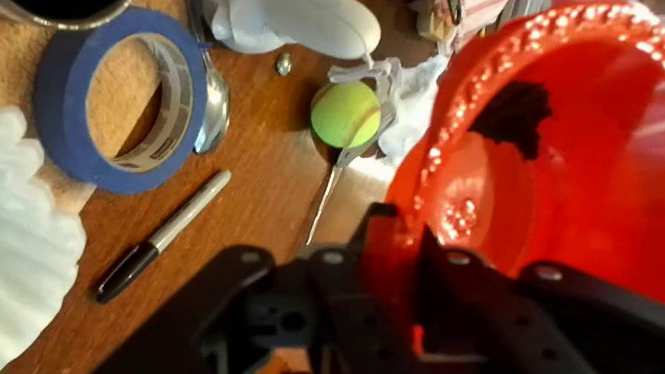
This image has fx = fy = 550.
[request] Checking: how far is the spot at pixel <467, 16> from my camera right now? Answer in a sentence.
[reply] The camera is separated from the spot at pixel <467, 16> by 73.4 cm.
[request] Locate an orange bowl and estimate the distance from the camera (centimetres).
[reply] <625, 182>, 19.5 cm
[request] Find the yellow-green tennis ball. Give the pixel, then the depth in centimetres.
[reply] <345, 114>, 48.3 cm
[request] Guess how far the spot at pixel <139, 277> is from the lens. Answer in a sentence.
[reply] Measured from the camera, the spot at pixel <139, 277> is 37.3 cm away.
